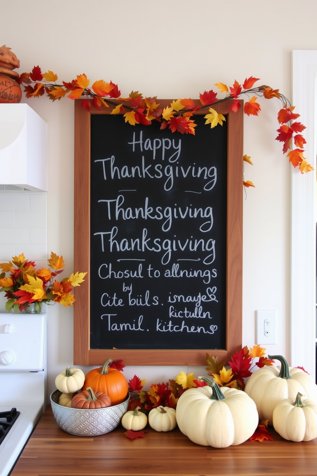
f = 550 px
- What's the z-distance of the small orange pumpkin at (x=108, y=382) from the camera? Measure in metres. Format: JSON
- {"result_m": 1.82}
- Guess how far the white pumpkin at (x=216, y=415) is from the lens. Measure in metres. Format: JSON
- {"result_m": 1.67}
- Are the camera and the wooden chalkboard frame separated by more than 5m? Format: JSON
- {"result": false}
- Along the viewing direction, how far away is the autumn leaf garland? Measure in metres. Format: JSON
- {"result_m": 1.89}
- What's the range from the camera to the embossed silver bowl at (x=87, y=417)? Measure in metres. Format: JSON
- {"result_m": 1.74}
- Looking at this photo, what's the depth of pixel (x=50, y=42)? Measure in metres. Format: JSON
- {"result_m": 1.95}
- Guess how far pixel (x=178, y=170) is from the lens. Measure in metres. Format: JSON
- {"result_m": 1.95}
